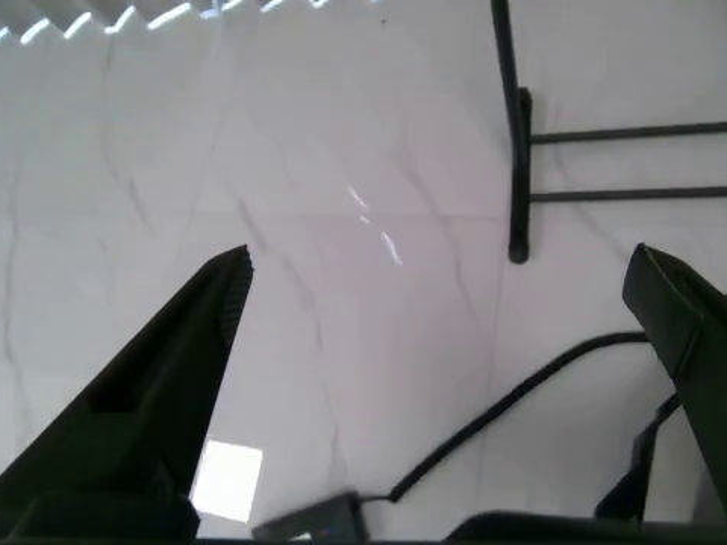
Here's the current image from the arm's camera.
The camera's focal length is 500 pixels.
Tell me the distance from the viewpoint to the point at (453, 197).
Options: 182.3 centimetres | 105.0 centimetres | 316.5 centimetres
105.0 centimetres
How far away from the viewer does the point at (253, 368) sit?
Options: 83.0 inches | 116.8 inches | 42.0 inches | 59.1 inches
42.0 inches
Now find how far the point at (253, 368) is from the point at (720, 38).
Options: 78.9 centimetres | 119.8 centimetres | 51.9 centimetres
119.8 centimetres
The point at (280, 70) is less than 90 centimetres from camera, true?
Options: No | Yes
No
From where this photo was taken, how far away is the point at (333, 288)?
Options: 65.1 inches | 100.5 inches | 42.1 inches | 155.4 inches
42.1 inches
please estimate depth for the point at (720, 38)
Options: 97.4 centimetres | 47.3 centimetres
97.4 centimetres
